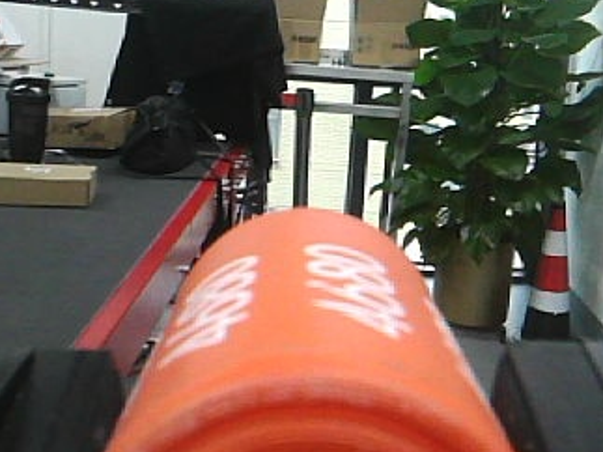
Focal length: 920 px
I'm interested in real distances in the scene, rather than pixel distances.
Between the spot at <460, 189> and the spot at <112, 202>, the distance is 2.47 meters.
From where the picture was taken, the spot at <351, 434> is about 0.09 meters away.
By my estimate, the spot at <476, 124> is 3.84 meters from the camera.
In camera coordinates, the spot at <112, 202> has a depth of 1.73 meters.
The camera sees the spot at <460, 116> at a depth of 3.87 meters.
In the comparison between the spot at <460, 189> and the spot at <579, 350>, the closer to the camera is the spot at <579, 350>.
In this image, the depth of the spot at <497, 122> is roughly 3.88 meters.
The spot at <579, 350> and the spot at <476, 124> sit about 3.82 meters from each other.
